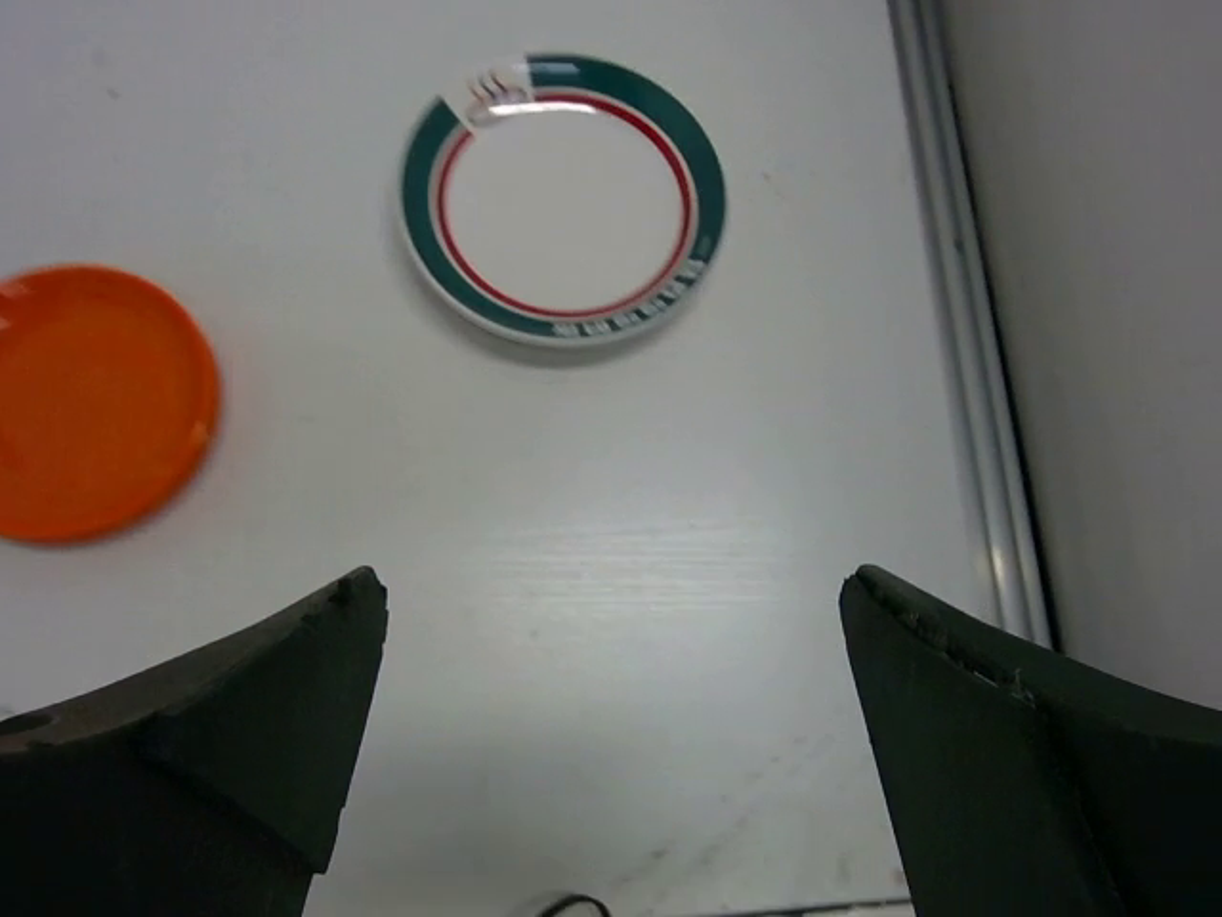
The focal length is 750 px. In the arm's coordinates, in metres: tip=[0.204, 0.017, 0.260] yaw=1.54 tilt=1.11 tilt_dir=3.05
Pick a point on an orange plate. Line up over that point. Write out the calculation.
Orange plate: pixel (107, 371)
Going straight down, the gripper lands at: (557, 631)
Offset right in the image: about -0.250 m
Offset up in the image: about 0.141 m
Image right, in the arm's axes = (cos(yaw), sin(yaw)) = (cos(1.54), sin(1.54)) = (0.031, 1.000)
Image up, in the arm's axes = (-sin(yaw), cos(yaw)) = (-1.000, 0.031)
Move = offset right * image right + offset up * image up = -0.250 * (0.031, 1.000) + 0.141 * (-1.000, 0.031) = (-0.149, -0.246) m
New position = tip + move = (0.204, 0.017) + (-0.149, -0.246) = (0.055, -0.229) m
Length of the move = sqrt((-0.149)^2 + (-0.246)^2) = 0.288 m
Lined up to begin with (within 0.02 m)? 0.288 >= 0.02, so no
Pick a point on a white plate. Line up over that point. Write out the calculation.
White plate: pixel (562, 191)
Going straight down, the gripper lands at: (557, 631)
Offset right in the image: about 0.000 m
Offset up in the image: about 0.270 m
Image right, in the arm's axes = (cos(yaw), sin(yaw)) = (cos(1.54), sin(1.54)) = (0.031, 1.000)
Image up, in the arm's axes = (-sin(yaw), cos(yaw)) = (-1.000, 0.031)
Move = offset right * image right + offset up * image up = 0.000 * (0.031, 1.000) + 0.270 * (-1.000, 0.031) = (-0.270, 0.008) m
New position = tip + move = (0.204, 0.017) + (-0.270, 0.008) = (-0.066, 0.025) m
Length of the move = sqrt((-0.270)^2 + 0.008^2) = 0.270 m
Lined up to begin with (within 0.02 m)? 0.270 >= 0.02, so no
